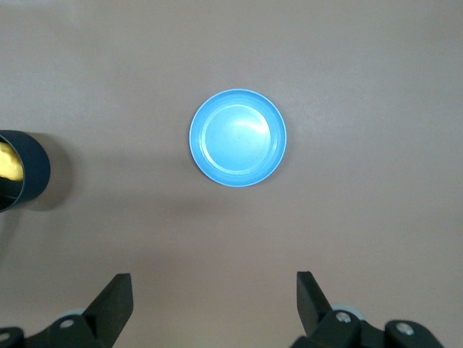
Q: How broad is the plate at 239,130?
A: around 197 millimeters
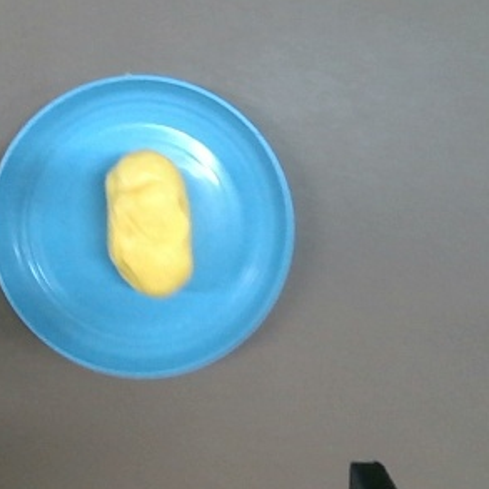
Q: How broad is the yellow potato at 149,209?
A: around 50 millimeters
